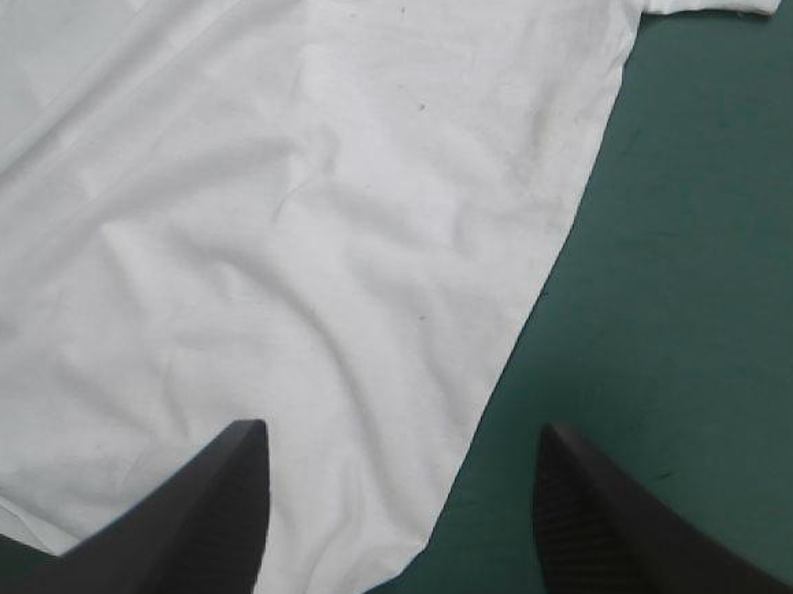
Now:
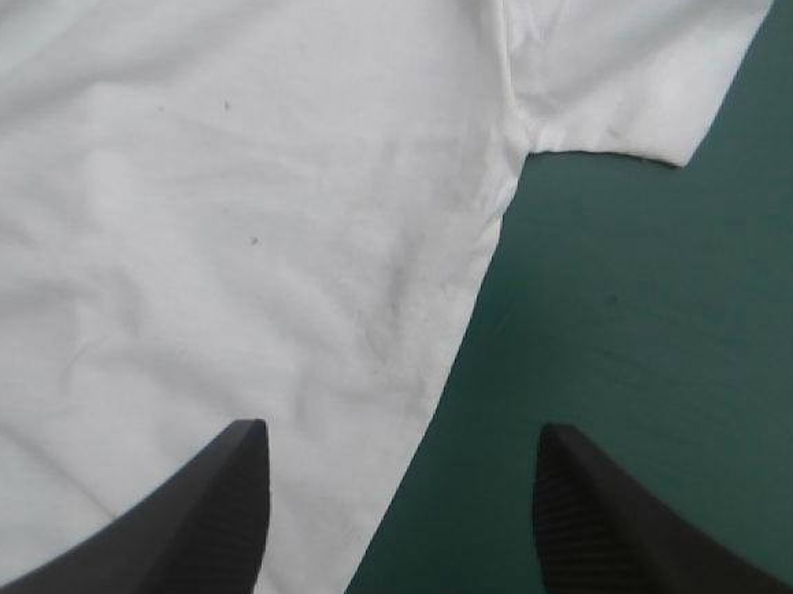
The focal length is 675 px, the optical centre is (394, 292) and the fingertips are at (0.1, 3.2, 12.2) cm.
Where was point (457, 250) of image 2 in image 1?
[587, 89]
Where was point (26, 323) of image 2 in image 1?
[252, 172]
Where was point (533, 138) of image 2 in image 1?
out of view
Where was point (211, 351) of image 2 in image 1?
[389, 191]
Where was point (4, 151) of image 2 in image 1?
[242, 51]
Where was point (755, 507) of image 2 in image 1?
out of view
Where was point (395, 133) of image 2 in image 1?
[534, 13]
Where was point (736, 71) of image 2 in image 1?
out of view
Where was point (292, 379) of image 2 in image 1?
[452, 210]
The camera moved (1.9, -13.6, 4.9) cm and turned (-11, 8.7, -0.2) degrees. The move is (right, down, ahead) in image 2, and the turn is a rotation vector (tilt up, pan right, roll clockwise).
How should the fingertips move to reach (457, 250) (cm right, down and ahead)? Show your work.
Match in image 1: (587, 89)
Lens distortion: small
Without the rotation = (587, 89) rotated by (11, -8.7, 0.2) degrees = (491, -53)
Parallax in y = -53 - 250 = -303 px
Pixels from centre = -53 - 292 = -345 px
Depth = (focal length * move down - pixels from centre * move ahead) / parallax = (675 * (-13.6) - (-345) * 4.9) / (-303) = (-9180 - (-1690.5)) / (-303) = -7489.5 / (-303) = 24.7 cm
Right of the camera = (x - centre x) * depth / focal length = (457 - 394) * 24.7 / 675 = 2.3 cm
Down from the camera = (y - centre y) * depth / focal length = (250 - 292) * 24.7 / 675 = -1.5 cm
From the fingertips = (right, down, depth) - fingertips = (2.3, -1.5, 24.7) - (0.1, 3.2, 12.2) = (2.2, -4.7, 12.5) cm
Would closing now pinch that exact spot? no
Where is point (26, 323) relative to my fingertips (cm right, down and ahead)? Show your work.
Match in image 1: (252, 172)
Lens distortion: small
Without the rotation = (252, 172) rotated by (11, -8.7, 0.2) degrees = (129, 22)
Parallax in y = 22 - 323 = -301 px
Pixels from centre = 22 - 292 = -270 px
Depth = (focal length * move down - pixels from centre * move ahead) / parallax = (675 * (-13.6) - (-270) * 4.9) / (-301) = (-9180 - (-1323)) / (-301) = -7857 / (-301) = 26.1 cm
Right of the camera = (x - centre x) * depth / focal length = (26 - 394) * 26.1 / 675 = -14.2 cm
Down from the camera = (y - centre y) * depth / focal length = (323 - 292) * 26.1 / 675 = 1.2 cm
From the fingertips = (right, down, depth) - fingertips = (-14.2, 1.2, 26.1) - (0.1, 3.2, 12.2) = (-14.3, -2.0, 13.9) cm
Would closing now pinch that exact spot? no
